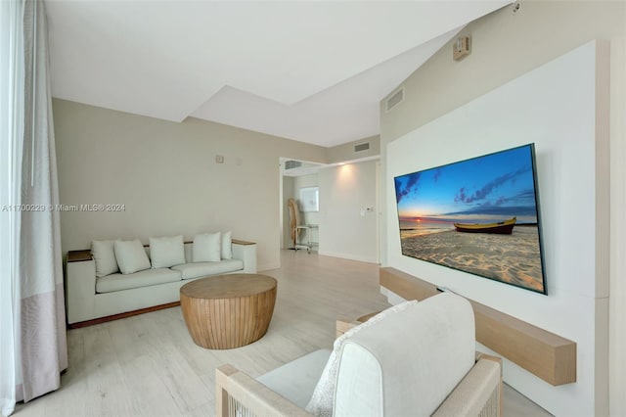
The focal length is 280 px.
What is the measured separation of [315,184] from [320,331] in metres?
6.23

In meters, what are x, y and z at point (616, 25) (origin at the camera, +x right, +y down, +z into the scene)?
(1.54, -0.92, 1.42)

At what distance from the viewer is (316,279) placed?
5.01m

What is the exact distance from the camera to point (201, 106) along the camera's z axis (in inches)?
166

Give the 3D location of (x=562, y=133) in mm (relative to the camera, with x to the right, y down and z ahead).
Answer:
(1413, -423, 1584)

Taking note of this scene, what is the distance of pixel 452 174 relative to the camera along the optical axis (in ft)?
7.63

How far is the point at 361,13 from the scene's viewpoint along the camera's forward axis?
195 centimetres

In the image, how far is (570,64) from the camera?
153 centimetres

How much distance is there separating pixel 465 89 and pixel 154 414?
10.7 feet

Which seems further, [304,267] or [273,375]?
[304,267]

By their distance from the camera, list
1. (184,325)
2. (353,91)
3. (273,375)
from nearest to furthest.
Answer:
(273,375) < (184,325) < (353,91)

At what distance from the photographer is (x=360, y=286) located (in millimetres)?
4500

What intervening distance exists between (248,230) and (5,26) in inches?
161

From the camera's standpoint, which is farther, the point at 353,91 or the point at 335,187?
the point at 335,187

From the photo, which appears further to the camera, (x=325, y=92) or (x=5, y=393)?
(x=325, y=92)

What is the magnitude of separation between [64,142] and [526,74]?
4.90 meters

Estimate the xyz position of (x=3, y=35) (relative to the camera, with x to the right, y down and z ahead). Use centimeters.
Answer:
(-190, -106, 172)

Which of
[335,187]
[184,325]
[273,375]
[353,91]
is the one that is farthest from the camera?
[335,187]

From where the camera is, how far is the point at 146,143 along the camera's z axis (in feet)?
13.9

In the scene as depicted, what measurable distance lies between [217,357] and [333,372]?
5.96 ft

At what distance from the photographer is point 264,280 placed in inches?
118

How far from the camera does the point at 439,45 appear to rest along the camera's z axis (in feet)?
8.61

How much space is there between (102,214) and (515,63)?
482 cm
